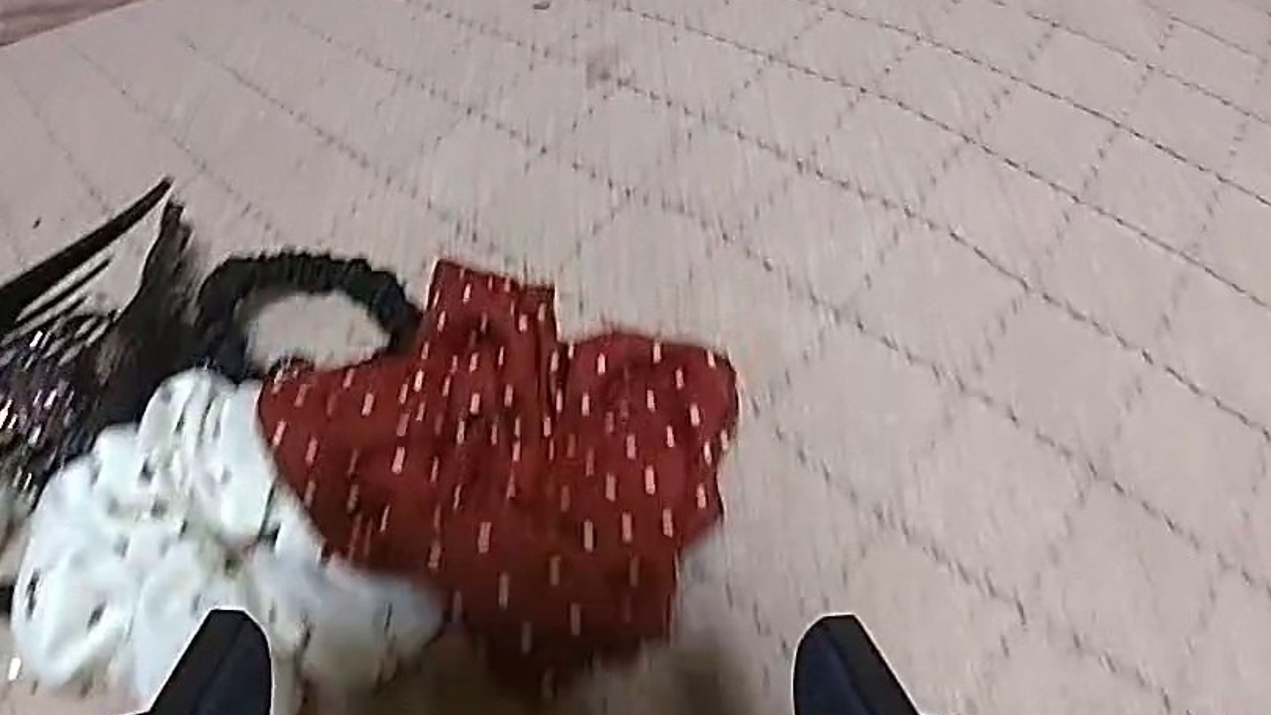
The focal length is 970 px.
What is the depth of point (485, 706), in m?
0.17
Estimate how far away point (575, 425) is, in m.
0.16
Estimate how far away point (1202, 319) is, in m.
0.18
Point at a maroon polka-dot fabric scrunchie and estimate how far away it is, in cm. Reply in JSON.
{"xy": [525, 471], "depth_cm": 15.1}
